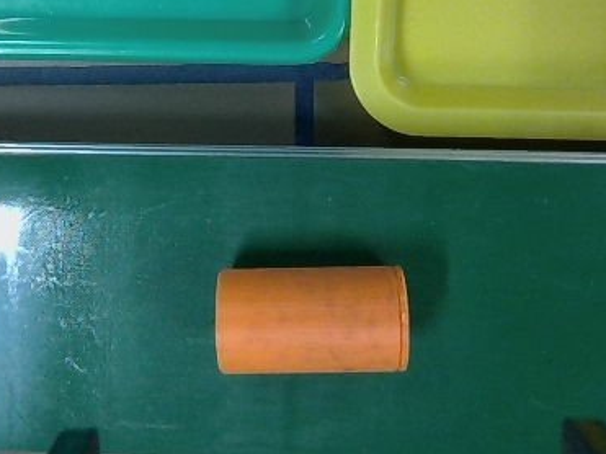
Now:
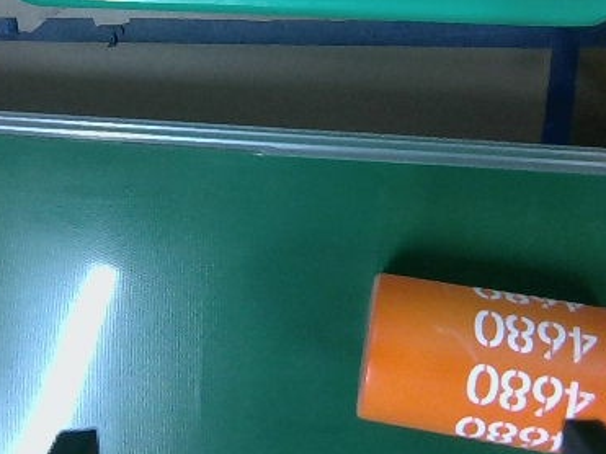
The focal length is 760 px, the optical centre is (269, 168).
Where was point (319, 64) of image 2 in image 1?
[126, 98]
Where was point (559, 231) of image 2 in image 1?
[282, 204]
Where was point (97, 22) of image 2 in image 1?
out of view
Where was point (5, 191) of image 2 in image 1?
out of view
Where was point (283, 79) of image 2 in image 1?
[99, 110]
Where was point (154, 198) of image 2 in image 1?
out of view
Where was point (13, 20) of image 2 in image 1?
out of view
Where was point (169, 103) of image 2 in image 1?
[10, 133]
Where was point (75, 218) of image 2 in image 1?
out of view
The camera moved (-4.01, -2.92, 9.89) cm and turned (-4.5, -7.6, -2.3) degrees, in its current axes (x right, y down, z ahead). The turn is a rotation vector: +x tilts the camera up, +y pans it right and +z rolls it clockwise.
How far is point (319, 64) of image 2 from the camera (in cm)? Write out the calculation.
In image 1: (126, 98)
Lens distortion: small
Corrected for the turn = (126, 98) rotated by (4.5, 7.6, 2.3) degrees = (232, 35)
Parallax in x = 232 - 319 = -87 px
Pixels from centre = 232 - 269 = -37 px
Depth = (focal length × move right - pixels from centre × move ahead) / parallax = (760 × (-4.01) - (-37) × 9.89) / (-87) = (-3047.6 - (-365.93)) / (-87) = -2681.67 / (-87) = 30.8 cm
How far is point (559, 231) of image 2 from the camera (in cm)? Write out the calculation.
In image 1: (282, 204)
Lens distortion: small
Corrected for the turn = (282, 204) rotated by (4.5, 7.6, 2.3) degrees = (383, 147)
Parallax in x = 383 - 559 = -176 px
Pixels from centre = 383 - 269 = 114 px
Depth = (focal length × move right - pixels from centre × move ahead) / parallax = (760 × (-4.01) - 114 × 9.89) / (-176) = (-3047.6 - 1127.46) / (-176) = -4175.06 / (-176) = 23.7 cm
